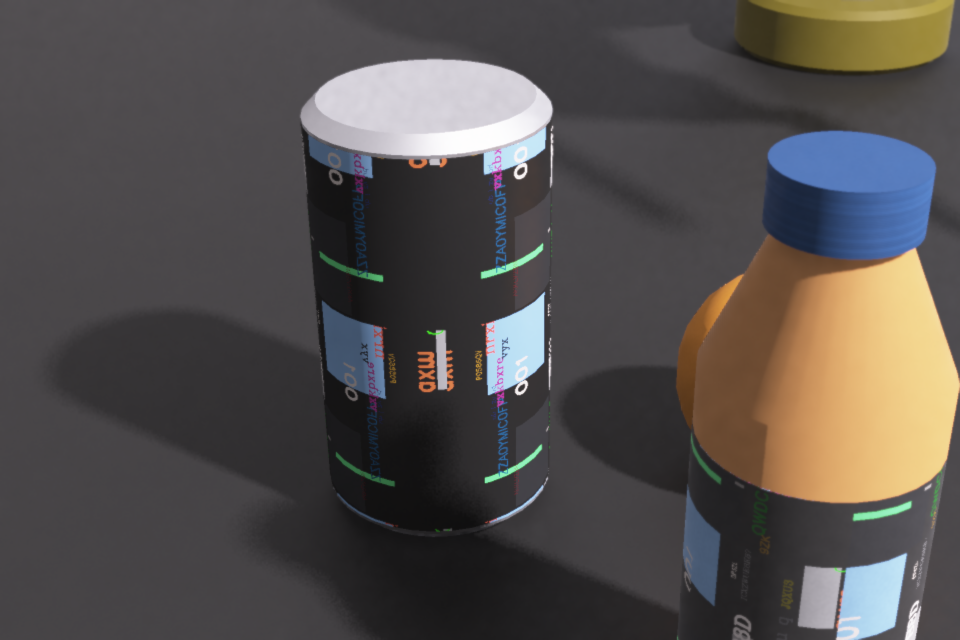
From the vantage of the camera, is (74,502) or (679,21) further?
(679,21)

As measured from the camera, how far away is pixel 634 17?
841 millimetres

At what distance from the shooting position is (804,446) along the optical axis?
25.3 centimetres

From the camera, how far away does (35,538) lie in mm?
393

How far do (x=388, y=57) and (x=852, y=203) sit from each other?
22.33 inches

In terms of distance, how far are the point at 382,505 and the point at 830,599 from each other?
151 mm

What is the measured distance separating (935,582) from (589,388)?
13.4 cm

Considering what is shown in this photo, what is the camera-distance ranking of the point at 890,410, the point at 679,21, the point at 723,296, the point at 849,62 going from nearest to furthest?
the point at 890,410 < the point at 723,296 < the point at 849,62 < the point at 679,21

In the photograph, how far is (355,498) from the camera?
391mm

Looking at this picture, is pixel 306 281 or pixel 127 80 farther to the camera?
pixel 127 80

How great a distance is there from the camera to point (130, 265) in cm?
54.8

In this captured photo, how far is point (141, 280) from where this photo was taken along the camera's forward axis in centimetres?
53.6

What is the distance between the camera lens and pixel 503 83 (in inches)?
14.31

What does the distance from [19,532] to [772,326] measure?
0.24m

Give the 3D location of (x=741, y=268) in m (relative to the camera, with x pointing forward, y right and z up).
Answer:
(0.537, 0.103, 0.020)

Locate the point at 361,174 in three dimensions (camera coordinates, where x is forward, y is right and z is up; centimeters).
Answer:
(33.6, -2.9, 3.6)

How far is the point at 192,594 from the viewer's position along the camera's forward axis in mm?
370
